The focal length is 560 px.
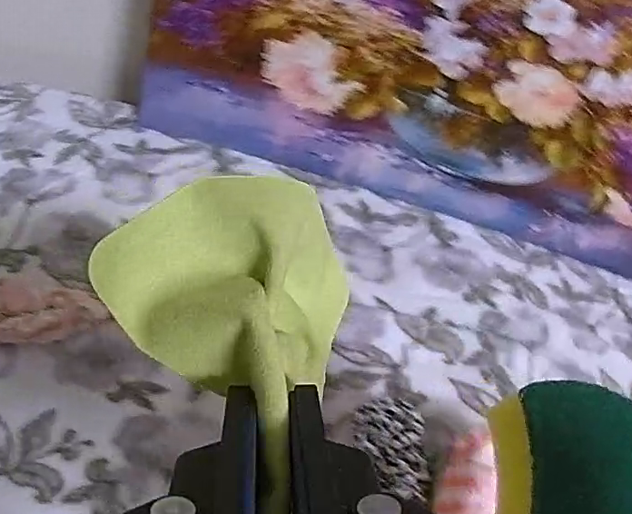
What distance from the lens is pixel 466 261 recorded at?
1.615 ft

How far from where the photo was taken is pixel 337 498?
83 mm

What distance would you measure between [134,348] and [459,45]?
0.35 meters

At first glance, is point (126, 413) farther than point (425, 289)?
No

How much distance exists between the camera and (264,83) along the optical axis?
1.573 feet

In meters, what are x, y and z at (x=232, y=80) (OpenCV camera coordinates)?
(-0.073, -0.159, 0.480)

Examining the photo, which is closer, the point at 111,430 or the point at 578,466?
the point at 578,466

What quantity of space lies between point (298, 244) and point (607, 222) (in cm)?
47.1

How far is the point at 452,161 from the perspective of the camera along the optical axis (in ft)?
1.64

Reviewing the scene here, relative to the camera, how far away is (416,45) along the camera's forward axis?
44.3 centimetres

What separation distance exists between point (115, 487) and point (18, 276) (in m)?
0.18

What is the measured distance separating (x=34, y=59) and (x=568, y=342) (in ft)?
2.00

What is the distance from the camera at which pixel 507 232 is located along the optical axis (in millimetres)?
534

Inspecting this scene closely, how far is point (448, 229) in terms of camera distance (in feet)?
1.70

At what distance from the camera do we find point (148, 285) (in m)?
0.14

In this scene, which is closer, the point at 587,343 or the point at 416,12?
the point at 416,12

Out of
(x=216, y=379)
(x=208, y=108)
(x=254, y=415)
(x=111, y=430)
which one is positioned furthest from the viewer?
(x=208, y=108)

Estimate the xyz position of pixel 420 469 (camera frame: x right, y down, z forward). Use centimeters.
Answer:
(6.5, 12.6, 31.4)

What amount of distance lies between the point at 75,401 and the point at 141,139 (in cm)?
27.5

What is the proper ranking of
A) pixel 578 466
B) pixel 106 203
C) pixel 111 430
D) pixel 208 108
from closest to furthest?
pixel 578 466
pixel 111 430
pixel 106 203
pixel 208 108

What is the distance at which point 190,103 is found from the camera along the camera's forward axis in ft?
1.63

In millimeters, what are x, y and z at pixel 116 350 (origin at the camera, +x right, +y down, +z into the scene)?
(-131, 62, 349)

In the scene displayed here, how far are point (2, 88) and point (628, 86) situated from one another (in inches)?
24.51
